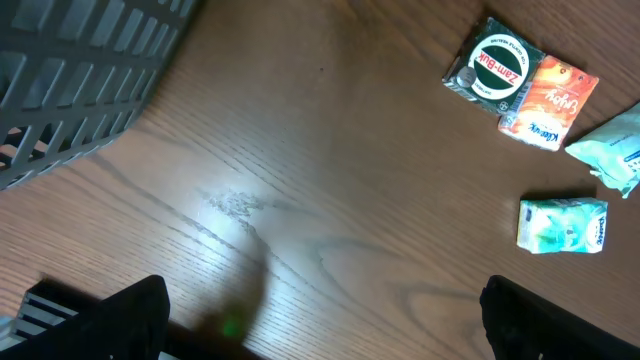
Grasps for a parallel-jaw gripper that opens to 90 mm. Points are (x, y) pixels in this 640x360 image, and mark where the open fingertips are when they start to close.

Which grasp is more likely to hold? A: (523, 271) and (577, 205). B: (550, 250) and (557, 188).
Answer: B

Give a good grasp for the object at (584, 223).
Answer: [[528, 253], [583, 186]]

